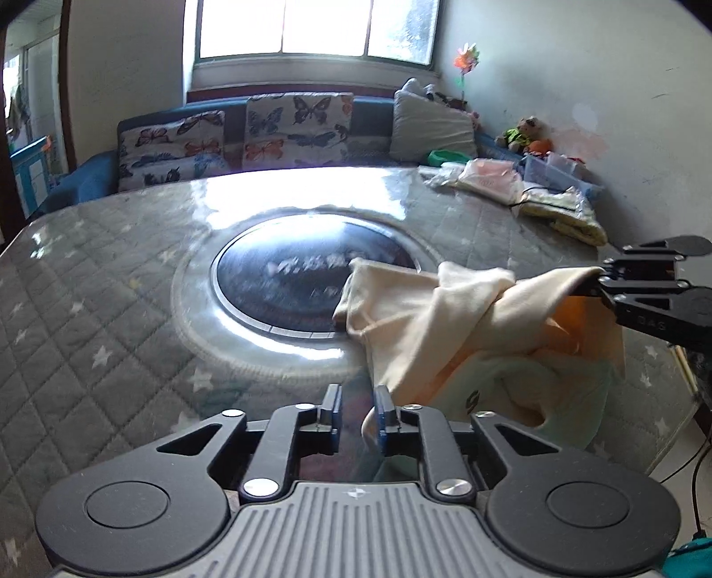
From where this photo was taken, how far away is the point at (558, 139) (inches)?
61.3 in
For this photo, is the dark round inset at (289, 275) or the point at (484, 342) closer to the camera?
the point at (484, 342)
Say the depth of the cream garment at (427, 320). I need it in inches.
7.5 in
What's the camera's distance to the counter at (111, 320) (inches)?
10.3 in
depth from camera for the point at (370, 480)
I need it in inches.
7.4 in
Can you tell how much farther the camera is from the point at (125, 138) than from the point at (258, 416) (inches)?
43.1 in
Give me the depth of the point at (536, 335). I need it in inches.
7.2 in
